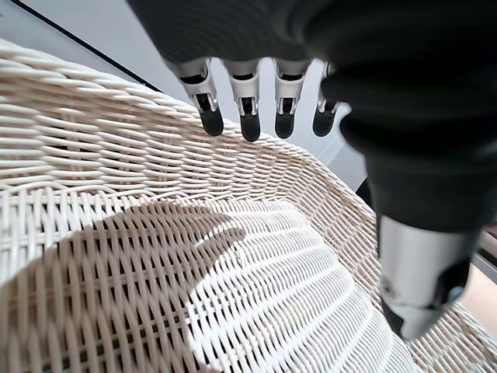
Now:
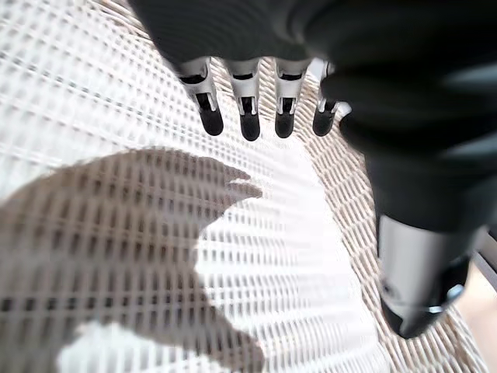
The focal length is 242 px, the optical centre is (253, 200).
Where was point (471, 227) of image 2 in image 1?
on the gripper
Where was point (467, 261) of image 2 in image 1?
on the gripper
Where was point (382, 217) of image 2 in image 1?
on the gripper
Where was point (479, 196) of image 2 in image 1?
on the gripper
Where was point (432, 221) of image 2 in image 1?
on the gripper
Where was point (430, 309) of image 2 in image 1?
on the gripper
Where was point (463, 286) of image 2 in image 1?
on the gripper
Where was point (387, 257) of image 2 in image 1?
on the gripper
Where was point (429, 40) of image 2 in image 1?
on the gripper
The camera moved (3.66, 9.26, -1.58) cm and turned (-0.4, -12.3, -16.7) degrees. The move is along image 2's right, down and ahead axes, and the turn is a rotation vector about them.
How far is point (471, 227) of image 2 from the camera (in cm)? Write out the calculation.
Same point in image 1: it moves with the camera, so can't triangulate
Depth by eye ≈ 5.6 cm
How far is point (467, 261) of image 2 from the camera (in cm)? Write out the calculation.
Same point in image 1: it moves with the camera, so can't triangulate
Depth by eye ≈ 6.3 cm
